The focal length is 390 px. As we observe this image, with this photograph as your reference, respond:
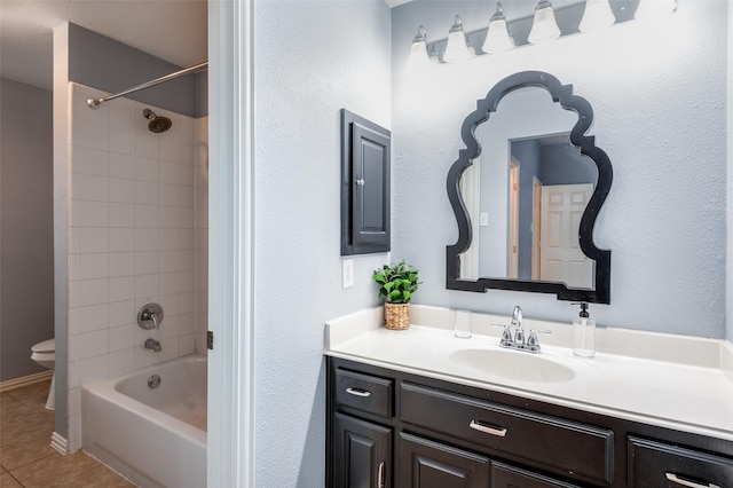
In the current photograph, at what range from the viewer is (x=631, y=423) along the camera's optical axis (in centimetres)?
104

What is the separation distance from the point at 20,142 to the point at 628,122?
4108 mm

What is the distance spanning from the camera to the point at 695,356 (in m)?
1.38

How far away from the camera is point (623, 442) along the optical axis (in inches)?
41.4

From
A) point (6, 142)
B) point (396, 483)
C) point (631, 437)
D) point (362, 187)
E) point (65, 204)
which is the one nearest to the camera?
point (631, 437)

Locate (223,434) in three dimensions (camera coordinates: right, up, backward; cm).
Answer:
(-45, -60, -124)

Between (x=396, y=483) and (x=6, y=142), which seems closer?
(x=396, y=483)

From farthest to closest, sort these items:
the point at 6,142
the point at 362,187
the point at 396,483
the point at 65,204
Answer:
1. the point at 6,142
2. the point at 65,204
3. the point at 362,187
4. the point at 396,483

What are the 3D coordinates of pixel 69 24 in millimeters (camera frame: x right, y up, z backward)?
(-1664, 1228, -2201)

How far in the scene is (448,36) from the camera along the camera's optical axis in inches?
72.4

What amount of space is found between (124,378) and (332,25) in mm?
2321

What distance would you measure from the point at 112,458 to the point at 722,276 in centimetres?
287

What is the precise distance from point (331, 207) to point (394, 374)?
68cm

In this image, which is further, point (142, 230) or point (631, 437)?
point (142, 230)

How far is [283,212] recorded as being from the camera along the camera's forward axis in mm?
1349

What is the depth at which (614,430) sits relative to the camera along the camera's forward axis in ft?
3.48

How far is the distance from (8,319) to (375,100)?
3.36 m

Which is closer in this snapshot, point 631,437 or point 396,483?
point 631,437

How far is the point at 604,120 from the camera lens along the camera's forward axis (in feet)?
5.12

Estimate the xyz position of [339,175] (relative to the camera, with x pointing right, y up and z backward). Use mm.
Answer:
(-112, 284, -1641)

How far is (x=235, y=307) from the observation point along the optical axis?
3.96 feet

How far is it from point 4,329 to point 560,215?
13.1 ft

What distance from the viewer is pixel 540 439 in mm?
1148
